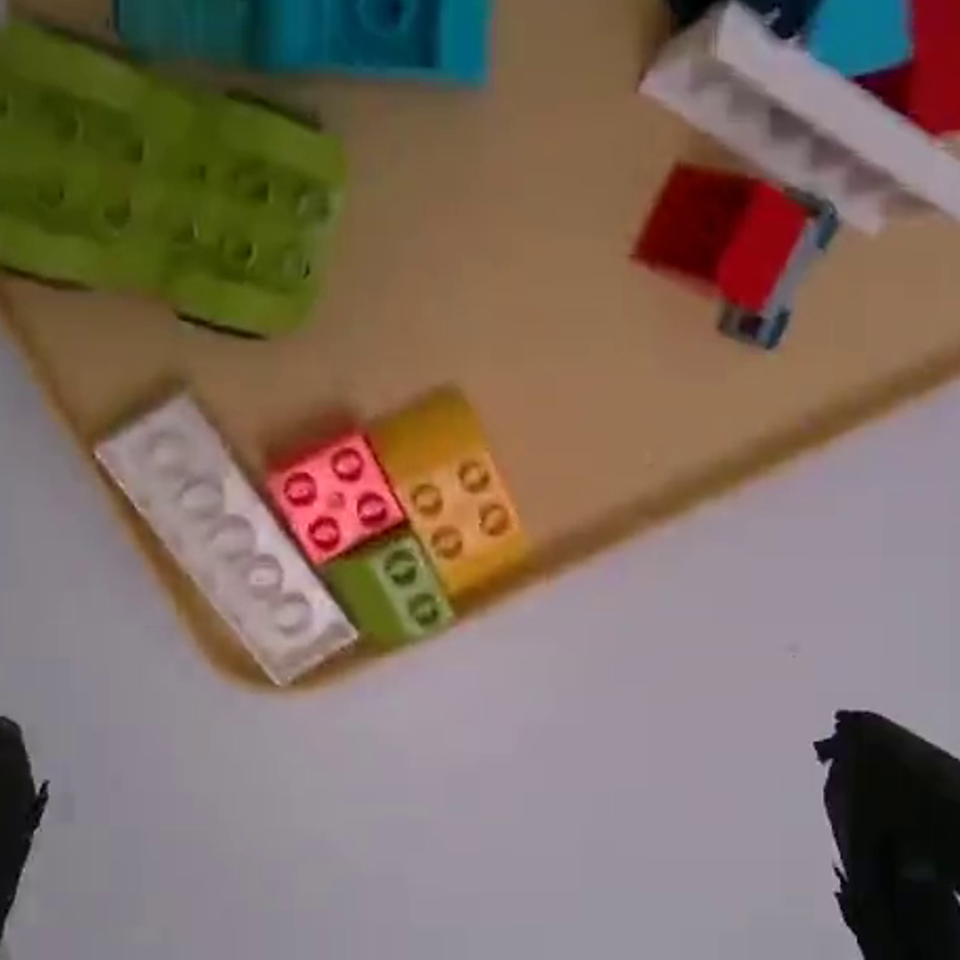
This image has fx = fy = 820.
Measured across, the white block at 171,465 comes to 3.3 cm.
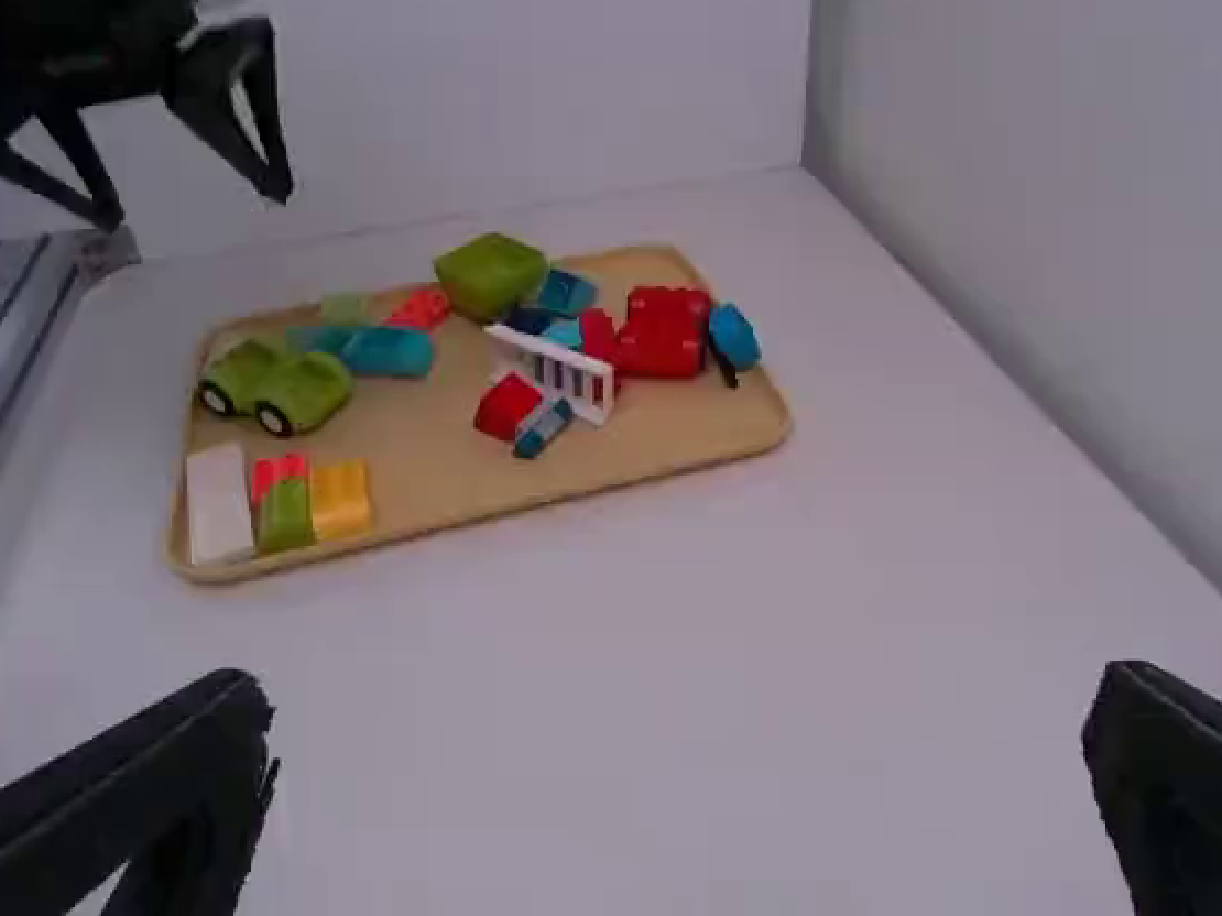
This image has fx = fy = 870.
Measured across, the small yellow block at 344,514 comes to 3.2 cm.
